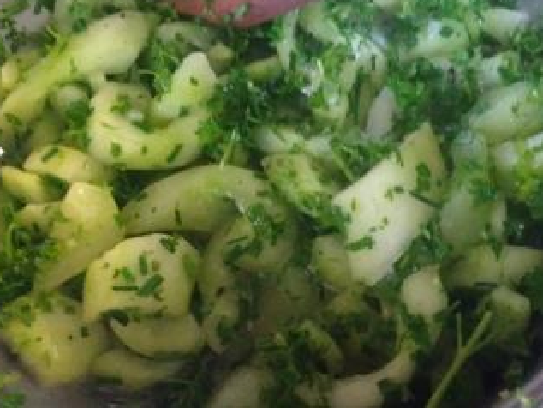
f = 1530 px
depth order the sliced cucumber at pixel <391, 204> vs the surface at <53, 0> - farther - The surface at <53, 0>.
the pale green vegetable piece at pixel <201, 201> range from camera - 17.8 in.
the surface at <91, 235> distance to camera - 17.6 in.
the surface at <459, 91> camera range - 18.1 in.
the surface at <519, 235> depth estimate - 17.2 in.
